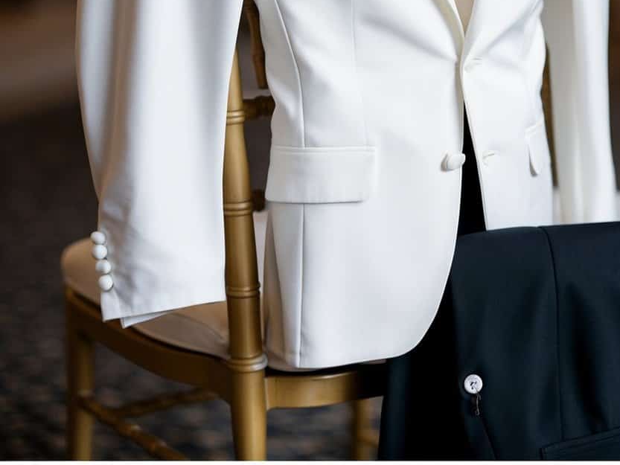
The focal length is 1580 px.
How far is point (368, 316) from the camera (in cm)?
167.2
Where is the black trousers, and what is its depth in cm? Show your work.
Location: (432, 358)
Endpoints: (411, 457), (467, 120)
Apparent size = √((467 − 411)² + (457 − 120)²) = 342 px
Actual size ≈ 36.7 cm
Depth = focal length × actual size / apparent size = 1580 × 36.7 / 342 = 169.5 cm
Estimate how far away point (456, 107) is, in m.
1.680
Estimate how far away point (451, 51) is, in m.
1.662
